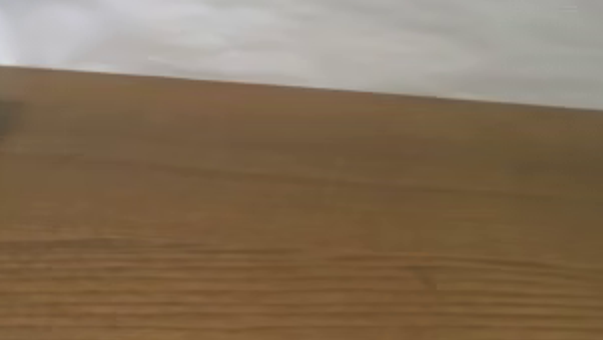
The camera sees pixel (x=183, y=11) at a depth of fifty-nine centimetres.
Between pixel (x=555, y=231) and pixel (x=593, y=161), the object deeper in the scene is pixel (x=593, y=161).
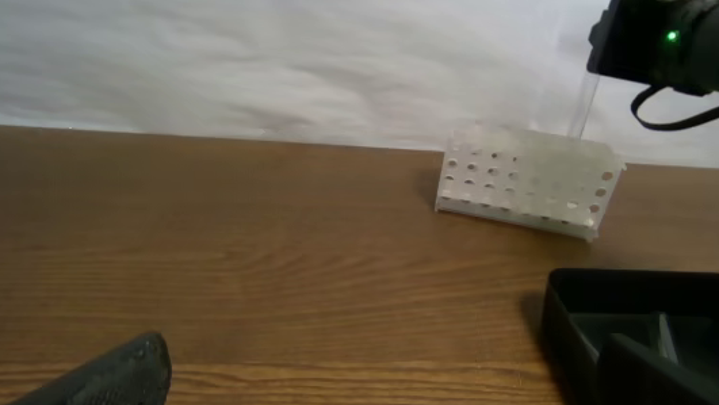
The camera sees pixel (x=431, y=279) at a depth of forty centimetres.
Between pixel (x=164, y=152) and pixel (x=118, y=337), the object deeper in the scene is pixel (x=164, y=152).
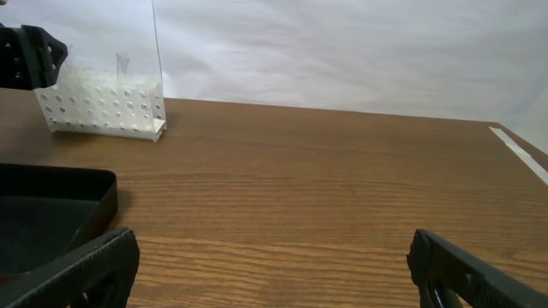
The camera sees pixel (x=26, y=52) at a depth of thirty-two centimetres.
Between pixel (x=315, y=266) and pixel (x=473, y=30), the object deeper in the scene is pixel (x=473, y=30).
